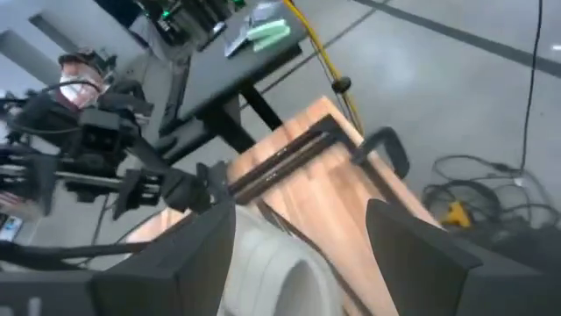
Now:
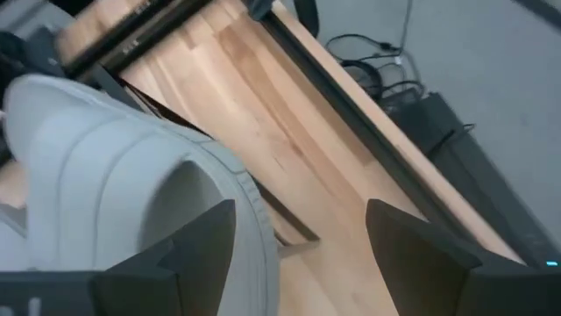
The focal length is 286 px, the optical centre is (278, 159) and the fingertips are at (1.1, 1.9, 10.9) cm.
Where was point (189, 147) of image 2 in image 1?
[304, 253]
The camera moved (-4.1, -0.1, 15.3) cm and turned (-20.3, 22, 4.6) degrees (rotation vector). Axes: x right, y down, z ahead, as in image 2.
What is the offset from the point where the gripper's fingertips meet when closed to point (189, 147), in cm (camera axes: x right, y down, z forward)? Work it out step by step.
Match in image 1: (304, 253)
Lens distortion: small
Corrected for the turn = (304, 253) rotated by (20.3, -22, -4.6) degrees = (195, 151)
Parallax in x = 195 - 189 = 6 px, too small to triangulate
Depth by eye ≈ 13.4 cm
Right of the camera = (x - centre x) * depth / focal length = (189 - 278) * 13.4 / 286 = -4.2 cm
Down from the camera = (y - centre y) * depth / focal length = (147 - 159) * 13.4 / 286 = -0.6 cm
Offset = (right, down, depth) - fingertips = (-4.2, -0.6, 13.4) - (1.1, 1.9, 10.9) = (-5.3, -2.5, 2.5) cm
If I closed now, would that point be between the fingertips? no
